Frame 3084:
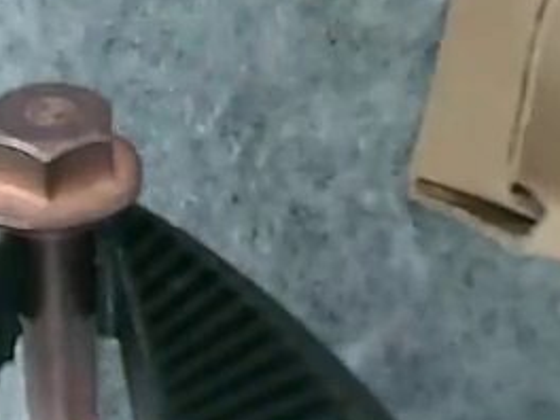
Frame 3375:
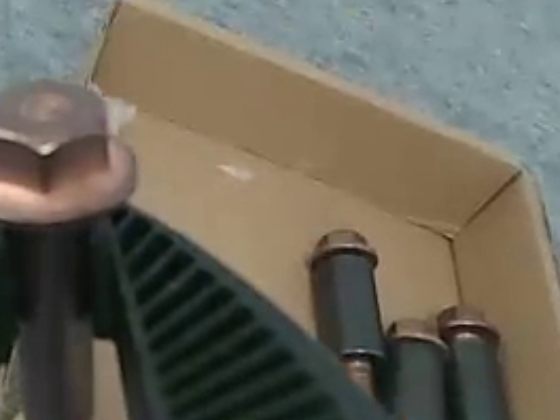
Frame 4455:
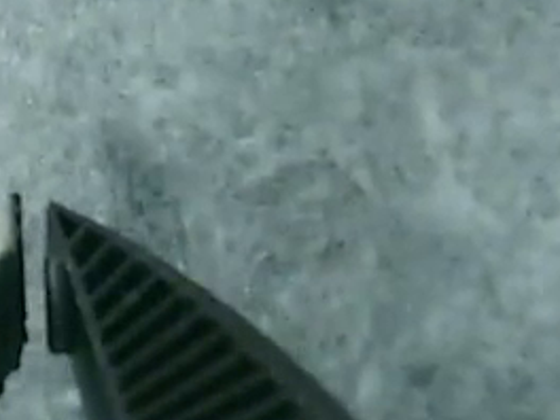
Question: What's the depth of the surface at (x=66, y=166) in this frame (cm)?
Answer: 15.1 cm

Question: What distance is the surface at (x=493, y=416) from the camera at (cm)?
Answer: 15.6 cm

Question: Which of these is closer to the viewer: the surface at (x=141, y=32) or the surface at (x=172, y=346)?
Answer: the surface at (x=172, y=346)

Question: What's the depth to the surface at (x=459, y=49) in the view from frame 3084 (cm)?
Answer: 14.3 cm

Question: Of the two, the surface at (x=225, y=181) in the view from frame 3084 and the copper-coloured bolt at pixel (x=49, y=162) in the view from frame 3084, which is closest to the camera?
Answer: the copper-coloured bolt at pixel (x=49, y=162) in the view from frame 3084

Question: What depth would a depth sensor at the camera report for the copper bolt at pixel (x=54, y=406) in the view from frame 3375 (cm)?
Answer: 12.8 cm

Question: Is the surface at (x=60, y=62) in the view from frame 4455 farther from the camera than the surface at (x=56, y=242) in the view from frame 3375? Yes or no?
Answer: yes

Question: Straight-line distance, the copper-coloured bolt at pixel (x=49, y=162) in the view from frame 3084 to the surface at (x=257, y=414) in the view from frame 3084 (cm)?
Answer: 3.4 cm

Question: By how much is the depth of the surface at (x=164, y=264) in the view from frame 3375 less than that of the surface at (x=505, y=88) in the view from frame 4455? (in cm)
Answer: 5.6 cm

